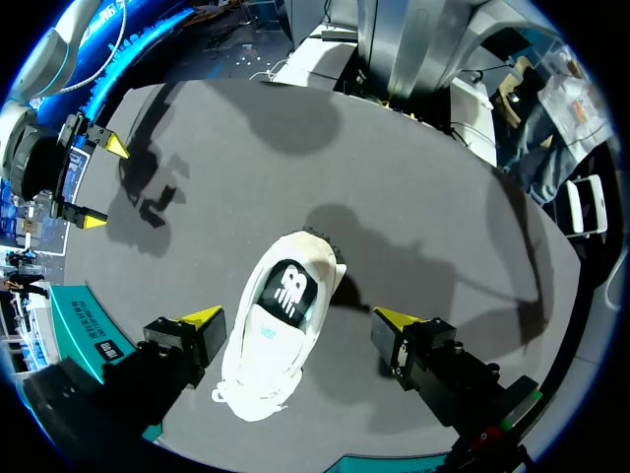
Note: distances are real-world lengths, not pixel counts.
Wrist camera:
Measured point to point, pixel (181,187) and pixel (140,168) are 16.0 cm apart.
Measured from the camera, pixel (186,129) is 32.7 cm away.
The distance between the lens and pixel (167,270) is 29.7 cm.
The distance separating pixel (309,105) and pixel (186,129) is roughly 24.5 cm.
The estimated depth of pixel (140,168) from the camera is 33.2 cm.
Pixel (380,98) lies at a distance from pixel (467,174) of about 47.6 cm.
Measured from the camera, pixel (181,187) is 31.0 cm away.
Relative to the camera, pixel (467,174) sits at a depth of 26.0 cm.
